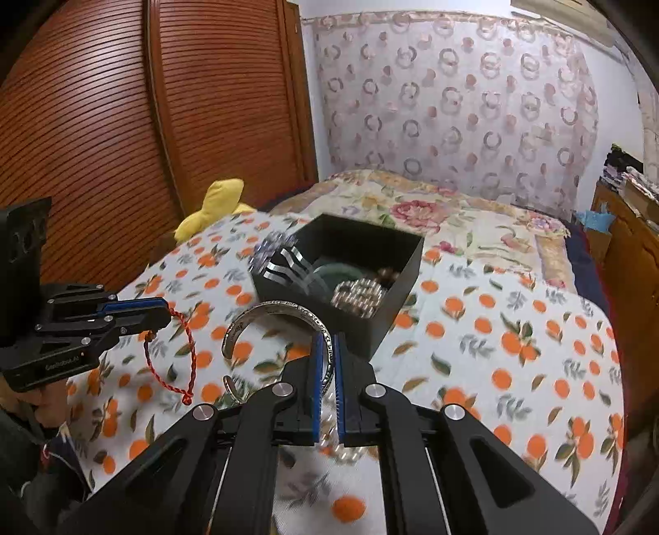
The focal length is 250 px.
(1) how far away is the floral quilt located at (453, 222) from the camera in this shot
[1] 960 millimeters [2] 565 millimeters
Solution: 1
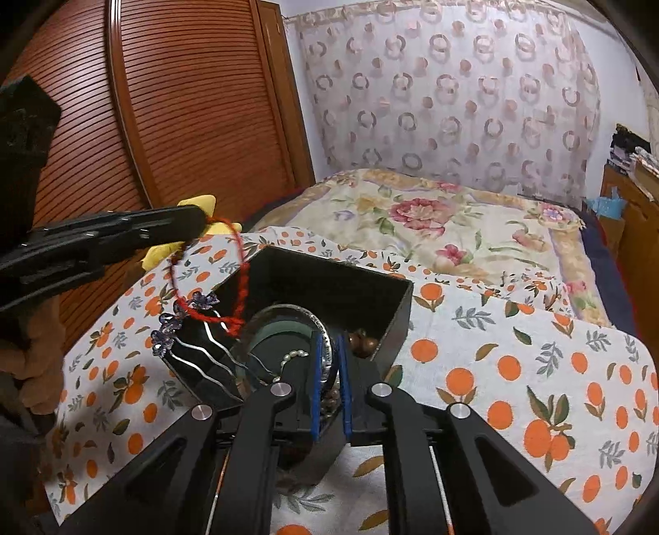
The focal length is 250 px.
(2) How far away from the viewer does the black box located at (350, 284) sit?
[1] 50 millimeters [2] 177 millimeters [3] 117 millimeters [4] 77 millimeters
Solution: 2
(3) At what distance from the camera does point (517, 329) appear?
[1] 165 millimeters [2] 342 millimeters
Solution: 1
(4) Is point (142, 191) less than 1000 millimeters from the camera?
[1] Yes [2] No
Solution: 1
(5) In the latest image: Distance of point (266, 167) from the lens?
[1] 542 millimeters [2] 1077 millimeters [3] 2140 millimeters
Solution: 2
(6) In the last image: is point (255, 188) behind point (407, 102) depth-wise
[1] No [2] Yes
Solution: 1
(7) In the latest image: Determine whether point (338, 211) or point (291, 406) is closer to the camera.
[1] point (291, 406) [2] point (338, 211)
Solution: 1
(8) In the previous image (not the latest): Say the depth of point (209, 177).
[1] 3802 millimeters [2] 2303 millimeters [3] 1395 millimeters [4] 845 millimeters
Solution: 4
